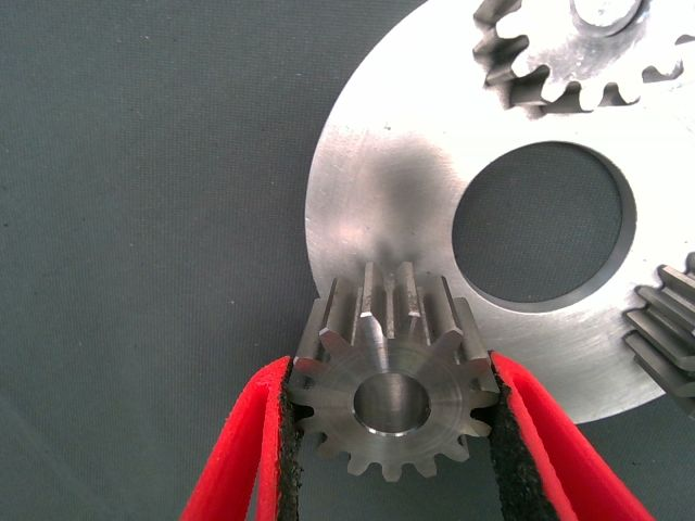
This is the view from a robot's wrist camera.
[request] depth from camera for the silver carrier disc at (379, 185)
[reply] 0.114m
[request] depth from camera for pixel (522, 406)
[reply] 0.076m
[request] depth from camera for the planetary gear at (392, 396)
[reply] 0.087m
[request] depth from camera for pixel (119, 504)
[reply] 0.180m
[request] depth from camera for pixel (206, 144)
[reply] 0.124m
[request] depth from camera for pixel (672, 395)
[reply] 0.105m
